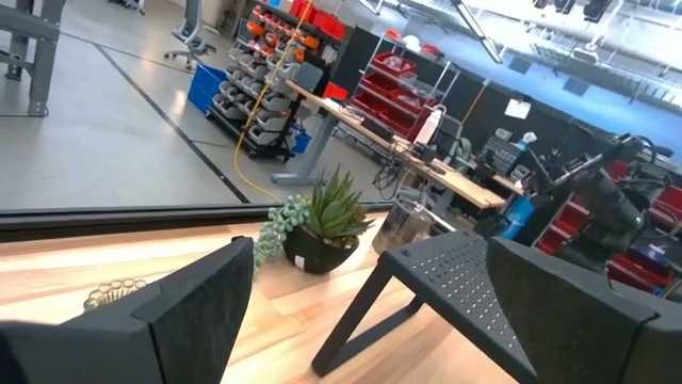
What distance separates point (17, 171) from the camera, in m? Digits only.
Answer:
1.66
Please verify whether the lens is less than 0.2 m from point (161, 266). True or false?
Answer:
false
Please tell me the depth of point (277, 79) as seen from the camera. Give it in m. Digits only.
Answer:
2.88
Need to know if point (643, 79) is further from the camera than point (605, 202). True or false?
Answer:
true
Guess how far point (530, 51) is from the lens. Give it in m. Digits only.
Answer:
4.34
